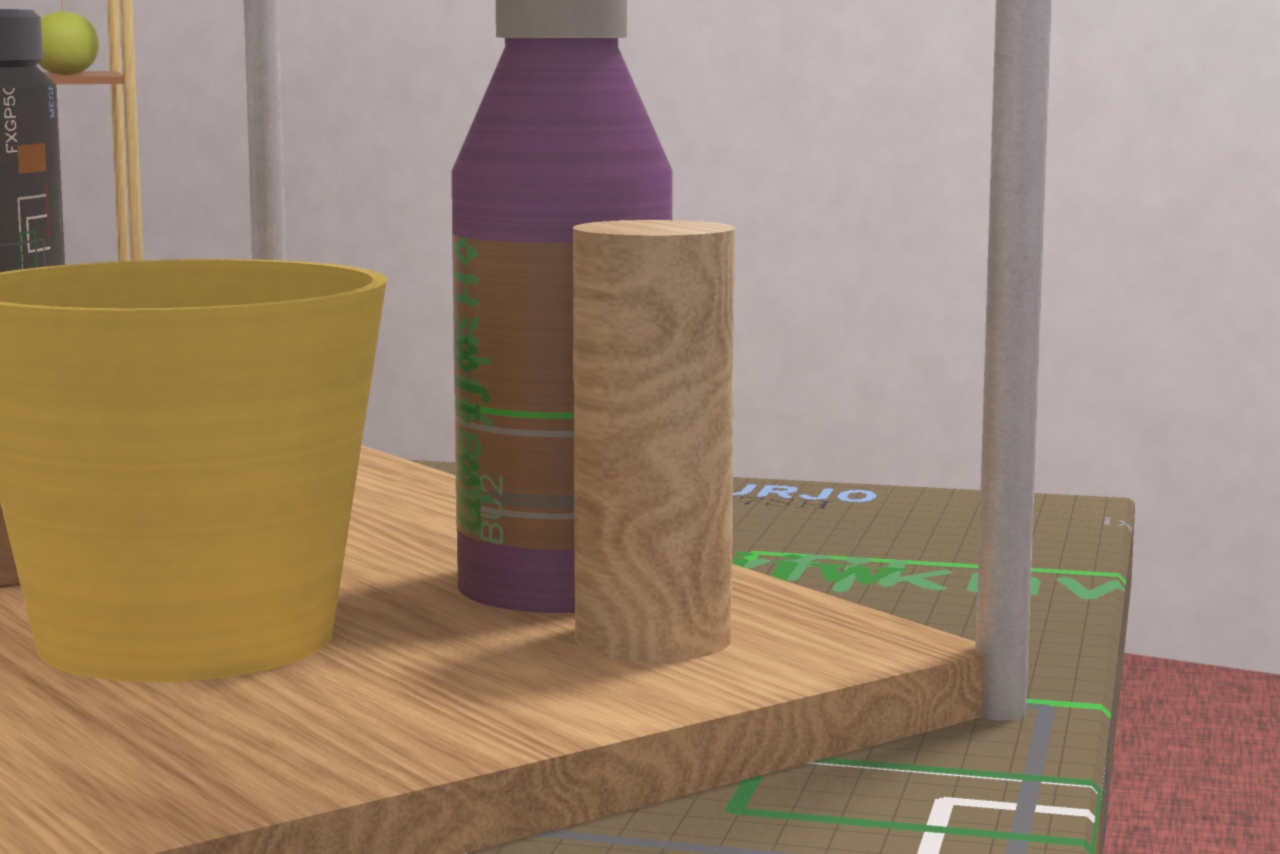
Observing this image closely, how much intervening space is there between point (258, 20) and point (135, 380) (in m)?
0.313

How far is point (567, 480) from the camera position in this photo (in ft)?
1.590

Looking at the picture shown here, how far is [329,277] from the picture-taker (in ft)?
1.592

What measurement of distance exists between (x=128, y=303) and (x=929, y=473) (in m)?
2.366

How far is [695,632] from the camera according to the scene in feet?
1.492

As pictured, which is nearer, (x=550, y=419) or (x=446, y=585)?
(x=550, y=419)

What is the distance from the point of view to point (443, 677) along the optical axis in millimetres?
442

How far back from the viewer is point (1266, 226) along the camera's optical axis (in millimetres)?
2549

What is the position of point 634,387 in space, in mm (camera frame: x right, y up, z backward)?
(-1, 8, -443)

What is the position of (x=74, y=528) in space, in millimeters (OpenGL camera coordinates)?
(-113, -20, -430)

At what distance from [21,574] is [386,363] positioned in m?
2.754

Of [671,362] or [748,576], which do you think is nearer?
[671,362]

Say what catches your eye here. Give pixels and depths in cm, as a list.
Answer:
- cylinder (653, 437): 44.4 cm
- bottle (516, 283): 47.8 cm

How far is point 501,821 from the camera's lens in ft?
1.278

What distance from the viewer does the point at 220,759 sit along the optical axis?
0.393 m

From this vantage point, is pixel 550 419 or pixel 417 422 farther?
pixel 417 422

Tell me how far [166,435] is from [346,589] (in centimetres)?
10.0

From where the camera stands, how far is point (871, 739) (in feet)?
1.453
